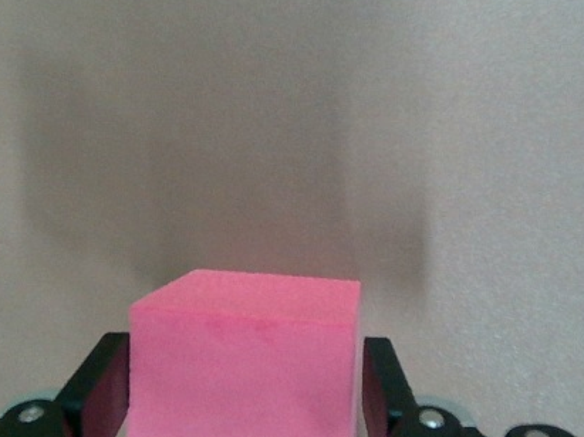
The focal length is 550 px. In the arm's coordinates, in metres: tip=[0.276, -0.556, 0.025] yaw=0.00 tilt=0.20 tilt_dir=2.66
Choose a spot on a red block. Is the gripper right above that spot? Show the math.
Red block: at (245, 390)
Spot straight below the gripper: (247, 377)
Offset right in the picture ≈ 0.005 m
Offset up in the picture ≈ 0.005 m, ignoring height (the point only appears below the landing spot because of the viewpoint)
Picture right, in the arm's axes = (cos(yaw), sin(yaw)) = (cos(0.00), sin(0.00)) = (1.000, 0.000)
Picture up, in the arm's axes = (-sin(yaw), cos(yaw)) = (0.000, 1.000)
Move = offset right × picture right + offset up × picture up = 0.005 × (1.000, 0.000) + 0.005 × (0.000, 1.000) = (0.005, 0.005) m
Target = tip + move = (0.276, -0.556) + (0.005, 0.005) = (0.281, -0.551) m
Length of the move = √(0.005² + 0.005²) = 0.007 m
Lined up (within 0.02 m)? 0.007 < 0.02, so yes
